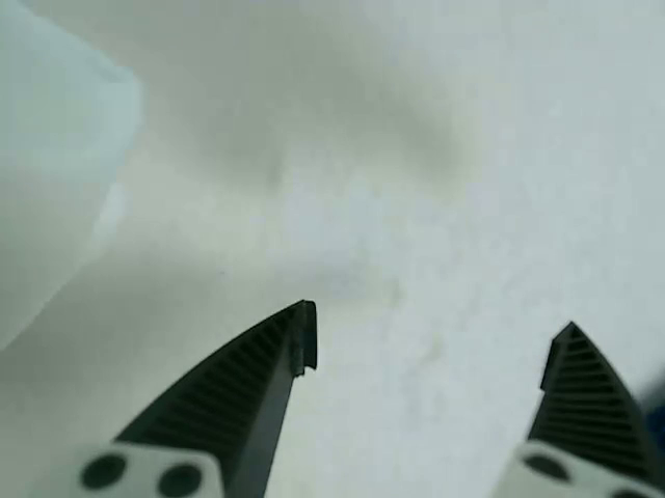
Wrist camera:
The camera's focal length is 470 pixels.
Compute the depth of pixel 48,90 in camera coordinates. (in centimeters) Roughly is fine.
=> Roughly 15 cm
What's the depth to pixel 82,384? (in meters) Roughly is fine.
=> Roughly 0.18 m
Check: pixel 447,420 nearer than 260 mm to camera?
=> Yes
